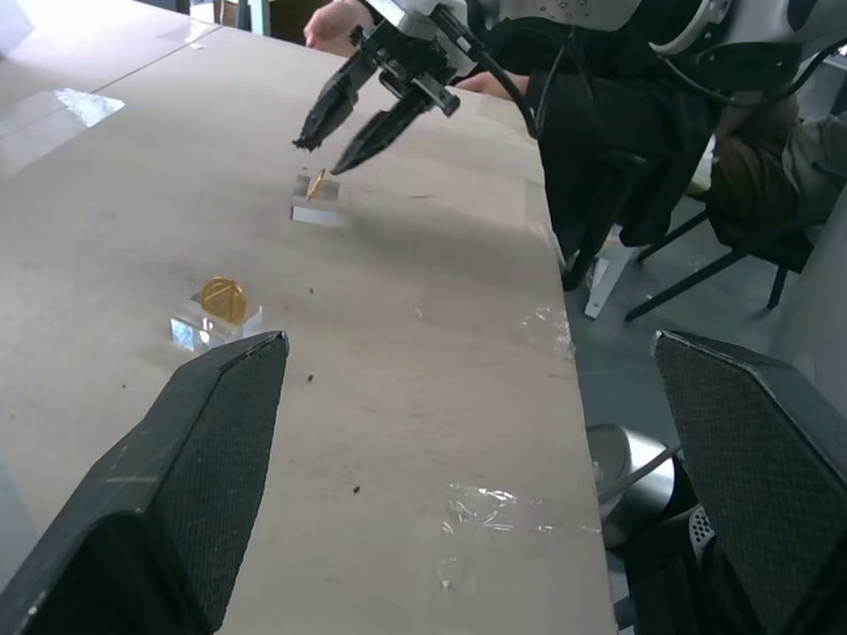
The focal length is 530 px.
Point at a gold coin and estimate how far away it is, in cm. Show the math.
Position in the image: (221, 296)
Edge pixels: (202, 288), (245, 308)
Size in the image = √((245 − 202)² + (308 − 288)²) = 47 px
Real size ≈ 2.1 cm
Depth = focal length × real size ÷ size in the image = 530 × 2.1 ÷ 47 = 23.7 cm
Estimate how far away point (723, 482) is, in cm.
7.9
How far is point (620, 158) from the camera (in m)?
0.85
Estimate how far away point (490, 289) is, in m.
0.32
